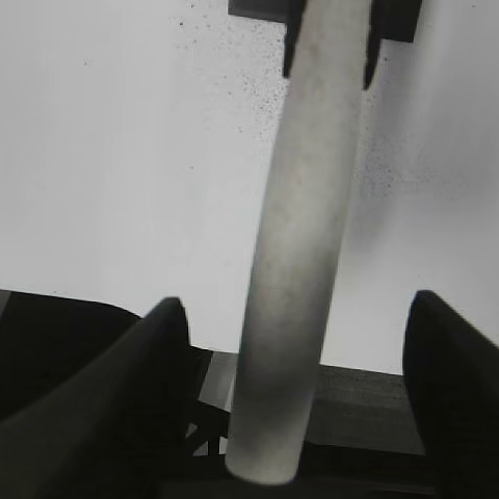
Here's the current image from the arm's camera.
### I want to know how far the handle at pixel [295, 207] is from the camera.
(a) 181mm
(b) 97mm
(b)

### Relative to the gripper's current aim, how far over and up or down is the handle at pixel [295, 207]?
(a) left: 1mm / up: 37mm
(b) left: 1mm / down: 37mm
(a)

